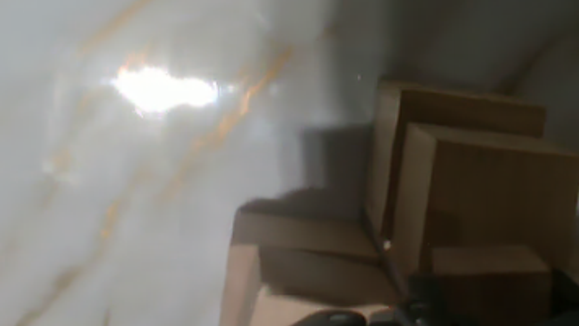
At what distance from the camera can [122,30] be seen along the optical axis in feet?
1.056

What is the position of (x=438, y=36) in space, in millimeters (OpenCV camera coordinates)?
(67, -57, 327)

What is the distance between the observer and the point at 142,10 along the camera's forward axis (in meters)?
0.321

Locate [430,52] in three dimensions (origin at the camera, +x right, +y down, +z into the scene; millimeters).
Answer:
(64, -50, 328)

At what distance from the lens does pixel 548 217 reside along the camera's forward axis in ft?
0.759

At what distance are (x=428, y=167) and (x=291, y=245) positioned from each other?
72 millimetres

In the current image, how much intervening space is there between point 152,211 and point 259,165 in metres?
0.051

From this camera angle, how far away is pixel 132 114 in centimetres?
32.8

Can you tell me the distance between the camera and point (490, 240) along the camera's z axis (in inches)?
9.12

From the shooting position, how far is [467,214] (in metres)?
0.230

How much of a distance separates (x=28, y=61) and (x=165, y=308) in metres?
0.123

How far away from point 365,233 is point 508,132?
3.12 inches

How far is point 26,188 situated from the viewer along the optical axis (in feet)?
1.088

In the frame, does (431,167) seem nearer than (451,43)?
Yes

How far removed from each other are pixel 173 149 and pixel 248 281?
3.46 inches

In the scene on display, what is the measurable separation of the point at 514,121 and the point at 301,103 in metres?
0.100

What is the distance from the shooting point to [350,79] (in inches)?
12.94

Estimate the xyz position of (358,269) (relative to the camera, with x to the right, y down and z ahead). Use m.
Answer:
(0.025, 0.038, 0.265)

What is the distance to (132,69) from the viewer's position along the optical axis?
1.065ft

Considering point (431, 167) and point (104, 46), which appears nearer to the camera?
point (431, 167)

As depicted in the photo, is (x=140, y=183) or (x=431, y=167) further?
(x=140, y=183)
